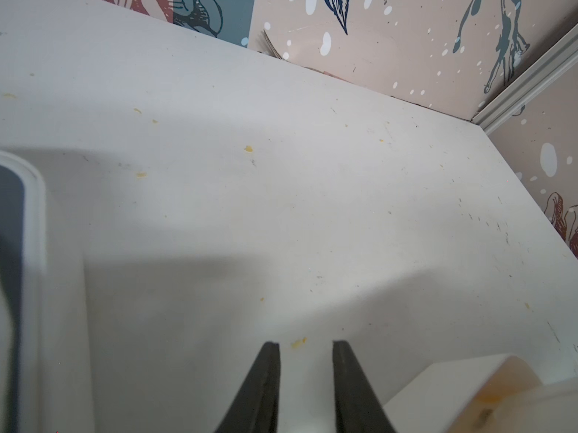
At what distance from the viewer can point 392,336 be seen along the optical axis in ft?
0.616

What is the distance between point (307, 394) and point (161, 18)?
38.0 cm

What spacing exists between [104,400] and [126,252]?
0.067 m

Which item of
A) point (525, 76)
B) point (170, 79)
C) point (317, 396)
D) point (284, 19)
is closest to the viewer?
point (317, 396)

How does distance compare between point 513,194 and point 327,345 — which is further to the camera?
point 513,194

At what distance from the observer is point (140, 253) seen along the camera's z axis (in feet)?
0.503

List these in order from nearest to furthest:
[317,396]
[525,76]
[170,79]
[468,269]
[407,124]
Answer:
[317,396] → [170,79] → [468,269] → [407,124] → [525,76]

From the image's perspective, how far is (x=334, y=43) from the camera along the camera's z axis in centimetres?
36.7

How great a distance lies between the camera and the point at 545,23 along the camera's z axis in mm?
431

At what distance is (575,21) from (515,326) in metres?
0.592

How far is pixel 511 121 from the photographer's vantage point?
0.528 m

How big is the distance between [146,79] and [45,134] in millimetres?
88

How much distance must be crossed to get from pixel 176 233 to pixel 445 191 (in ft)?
1.089

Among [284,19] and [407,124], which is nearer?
[284,19]

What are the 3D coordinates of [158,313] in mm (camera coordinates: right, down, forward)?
(-70, 49, 142)

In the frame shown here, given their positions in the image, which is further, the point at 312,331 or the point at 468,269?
the point at 468,269

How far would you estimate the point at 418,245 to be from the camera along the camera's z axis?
249 millimetres

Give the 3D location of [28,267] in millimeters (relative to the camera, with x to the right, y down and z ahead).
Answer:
(-79, 15, 84)

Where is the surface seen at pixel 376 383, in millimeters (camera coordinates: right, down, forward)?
(60, 106, 166)

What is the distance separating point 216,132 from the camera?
0.221 meters

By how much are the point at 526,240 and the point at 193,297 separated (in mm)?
460

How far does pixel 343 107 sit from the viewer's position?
32.8 centimetres

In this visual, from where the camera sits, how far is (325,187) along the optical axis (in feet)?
0.785
